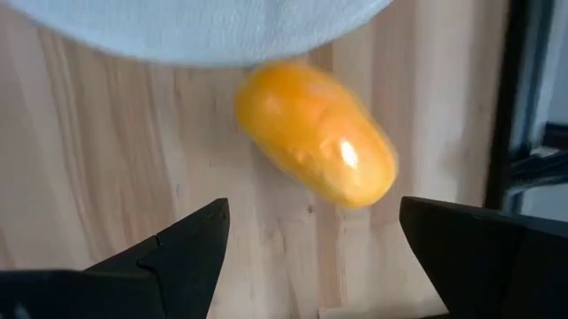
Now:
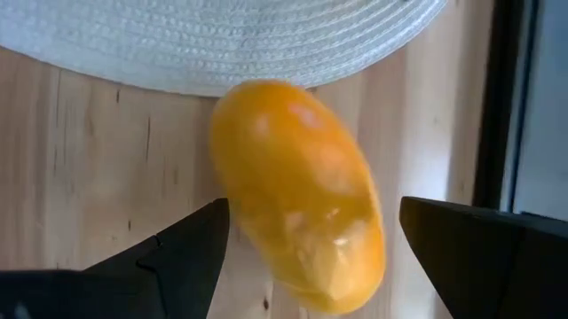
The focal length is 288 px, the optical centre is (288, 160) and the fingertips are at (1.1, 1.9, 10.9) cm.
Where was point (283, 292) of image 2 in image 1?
[322, 200]
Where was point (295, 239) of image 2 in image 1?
[308, 166]
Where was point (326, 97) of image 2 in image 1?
[339, 50]
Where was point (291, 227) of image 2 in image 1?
[303, 160]
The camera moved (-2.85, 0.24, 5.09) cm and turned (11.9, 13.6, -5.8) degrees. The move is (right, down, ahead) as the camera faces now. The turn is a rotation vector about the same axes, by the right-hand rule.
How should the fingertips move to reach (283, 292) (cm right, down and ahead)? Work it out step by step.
Same point in image 1: (322, 200)
Lens distortion: small
With the camera's turn undone = (322, 200) rotated by (-11.9, -13.6, 5.8) degrees = (246, 264)
Disparity in x = 246 − 283 = -37 px
Pixels from centre = 246 − 288 = -42 px
Depth = (focal length × move right − pixels from centre × move ahead) / disparity = (288 × (-2.85) − (-42) × 5.09) / (-37) = (-820.8 − (-213.78)) / (-37) = -607.02 / (-37) = 16.4 cm
Right of the camera = (x − centre x) × depth / focal length = (283 − 288) × 16.4 / 288 = -0.3 cm
Down from the camera = (y − centre y) × depth / focal length = (292 − 160) × 16.4 / 288 = 7.5 cm
Offset = (right, down, depth) − fingertips = (-0.3, 7.5, 16.4) − (1.1, 1.9, 10.9) = (-1.4, 5.6, 5.5) cm
Between the fingers? no
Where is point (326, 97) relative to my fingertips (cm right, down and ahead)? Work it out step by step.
Same point in image 1: (339, 50)
Lens distortion: small
With the camera's turn undone = (339, 50) rotated by (-11.9, -13.6, 5.8) degrees = (276, 118)
Disparity in x = 276 − 326 = -50 px
Pixels from centre = 276 − 288 = -12 px
Depth = (focal length × move right − pixels from centre × move ahead) / disparity = (288 × (-2.85) − (-12) × 5.09) / (-50) = (-820.8 − (-61.08)) / (-50) = -759.72 / (-50) = 15.2 cm
Right of the camera = (x − centre x) × depth / focal length = (326 − 288) × 15.2 / 288 = 2.0 cm
Down from the camera = (y − centre y) × depth / focal length = (97 − 160) × 15.2 / 288 = -3.3 cm
Offset = (right, down, depth) − fingertips = (2.0, -3.3, 15.2) − (1.1, 1.9, 10.9) = (0.9, -5.2, 4.3) cm
Between the fingers? no
